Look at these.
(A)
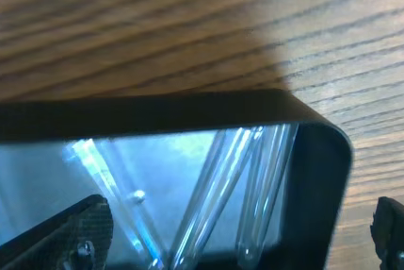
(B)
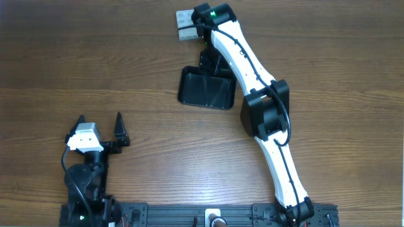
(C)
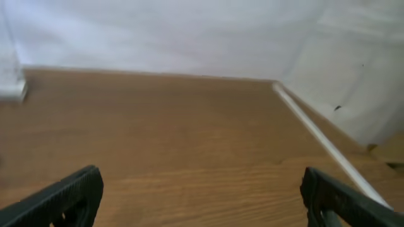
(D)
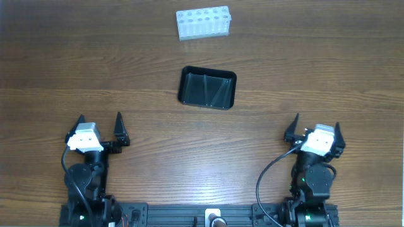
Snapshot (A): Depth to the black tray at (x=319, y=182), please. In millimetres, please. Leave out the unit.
141
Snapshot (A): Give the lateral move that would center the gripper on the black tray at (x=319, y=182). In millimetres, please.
32 right
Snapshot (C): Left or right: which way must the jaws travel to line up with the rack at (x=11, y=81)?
left
